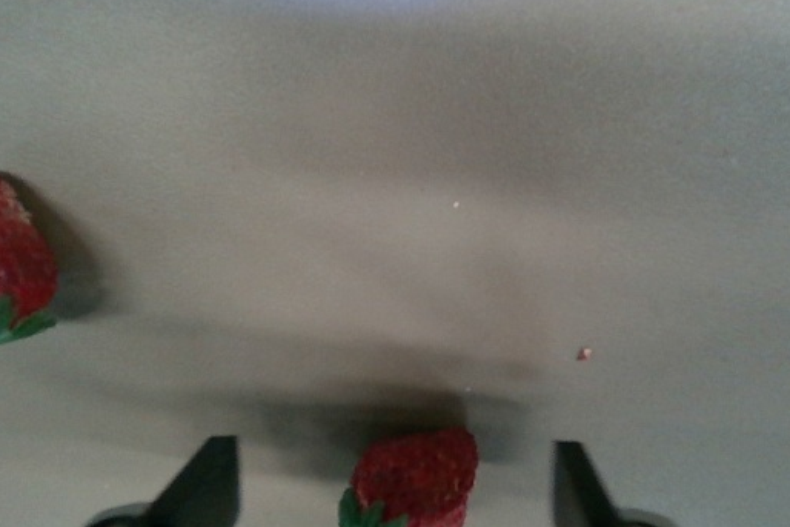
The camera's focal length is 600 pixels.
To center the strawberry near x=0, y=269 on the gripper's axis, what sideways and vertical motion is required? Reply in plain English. The end effector points straight at the strawberry near x=0, y=269 after shifting 80 mm left and 58 mm up.
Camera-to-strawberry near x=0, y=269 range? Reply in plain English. The range from the camera to the strawberry near x=0, y=269 is 121 mm.
